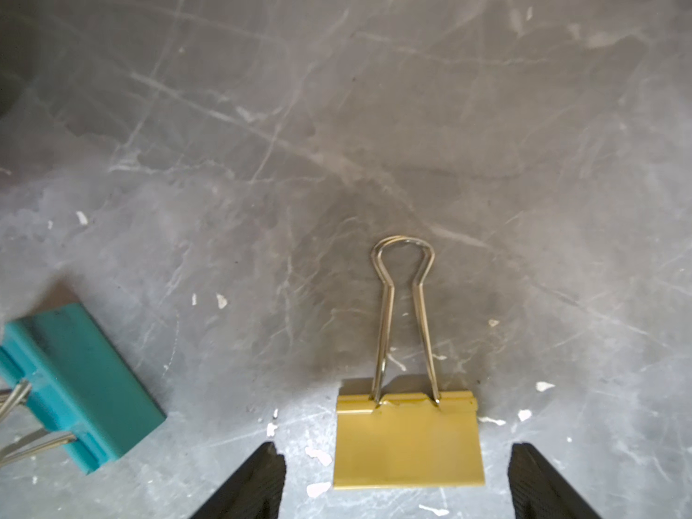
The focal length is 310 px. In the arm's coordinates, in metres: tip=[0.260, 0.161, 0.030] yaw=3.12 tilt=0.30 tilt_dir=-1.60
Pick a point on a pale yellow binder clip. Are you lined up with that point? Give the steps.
Pale yellow binder clip: pixel (407, 442)
Going straight down, the gripper lands at: (392, 422)
Error right in the picture ≈ 0.005 m
Error up in the picture ≈ -0.006 m
Picture right, in the arm's axes = (cos(yaw), sin(yaw)) = (cos(3.12), sin(3.12)) = (-1.000, 0.022)
Picture up, in the arm's axes = (-sin(yaw), cos(yaw)) = (-0.022, -1.000)
Move = error right × picture right + error up × picture up = 0.005 × (-1.000, 0.022) + (-0.006) × (-0.022, -1.000) = (-0.005, 0.006) m
New position = tip + move = (0.260, 0.161) + (-0.005, 0.006) = (0.255, 0.167) m
Distance to move = √((-0.005)² + 0.006²) = 0.008 m
Lined up (within 0.02 m)? 0.008 < 0.02, so yes
